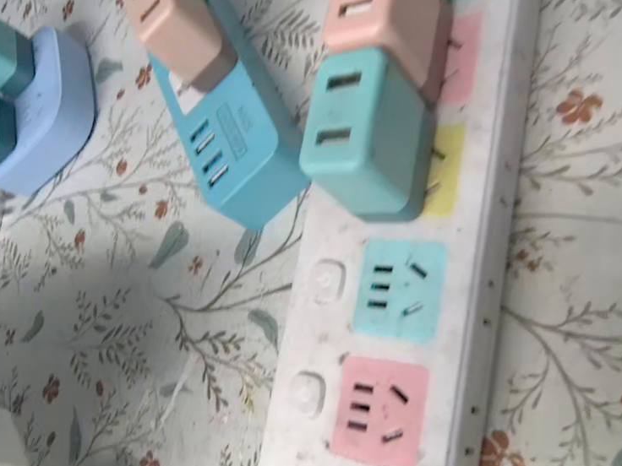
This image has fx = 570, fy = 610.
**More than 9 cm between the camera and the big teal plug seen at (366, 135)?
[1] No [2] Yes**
2

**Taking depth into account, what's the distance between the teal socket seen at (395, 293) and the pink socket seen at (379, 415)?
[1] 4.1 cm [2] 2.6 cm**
1

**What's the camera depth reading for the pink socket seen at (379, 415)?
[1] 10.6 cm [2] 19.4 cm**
2

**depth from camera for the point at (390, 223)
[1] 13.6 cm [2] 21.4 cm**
2

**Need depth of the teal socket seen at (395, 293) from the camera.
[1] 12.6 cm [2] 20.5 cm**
2

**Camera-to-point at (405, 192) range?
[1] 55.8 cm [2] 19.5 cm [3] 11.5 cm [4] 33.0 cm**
2

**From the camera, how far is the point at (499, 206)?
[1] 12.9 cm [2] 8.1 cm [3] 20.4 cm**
3

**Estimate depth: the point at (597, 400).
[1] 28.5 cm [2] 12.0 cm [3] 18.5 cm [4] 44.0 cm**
3

